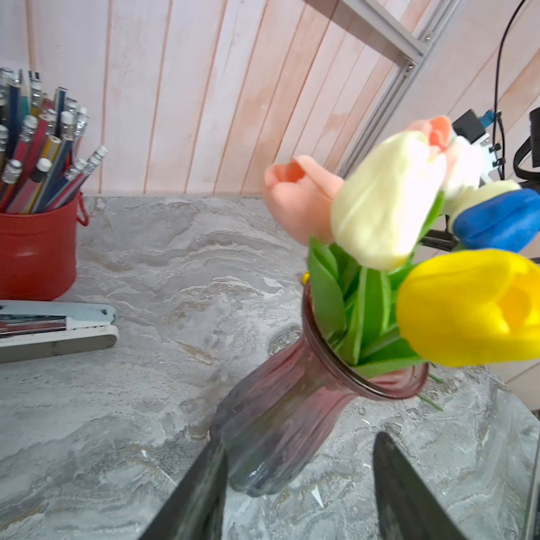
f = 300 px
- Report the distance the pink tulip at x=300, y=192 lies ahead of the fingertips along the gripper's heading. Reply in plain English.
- 0.061 m.
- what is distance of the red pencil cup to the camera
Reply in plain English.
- Roughly 0.273 m.
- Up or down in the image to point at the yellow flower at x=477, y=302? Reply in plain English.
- Up, in the image.
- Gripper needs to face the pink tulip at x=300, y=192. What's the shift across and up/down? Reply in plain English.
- 0.000 m left and 0.061 m up, then it's aligned.
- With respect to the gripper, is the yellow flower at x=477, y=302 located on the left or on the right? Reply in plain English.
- Right for the yellow flower at x=477, y=302.
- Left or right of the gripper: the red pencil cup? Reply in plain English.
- Looks like left.
